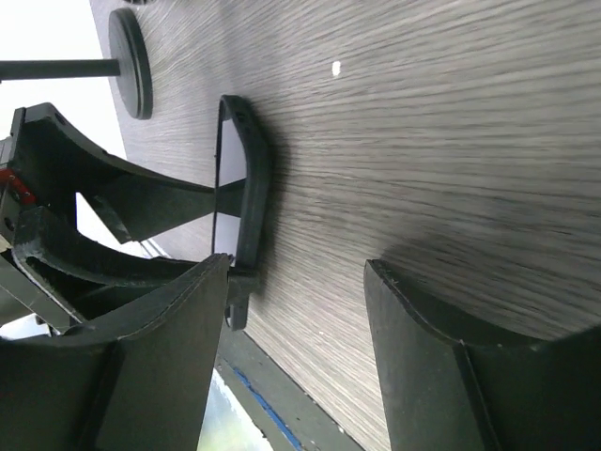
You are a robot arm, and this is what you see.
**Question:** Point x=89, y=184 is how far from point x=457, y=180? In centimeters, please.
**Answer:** Best guess: 20.1 centimeters.

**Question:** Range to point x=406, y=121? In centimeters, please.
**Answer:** I'd say 12.0 centimeters.

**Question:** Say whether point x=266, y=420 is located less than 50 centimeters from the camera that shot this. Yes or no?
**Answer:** Yes.

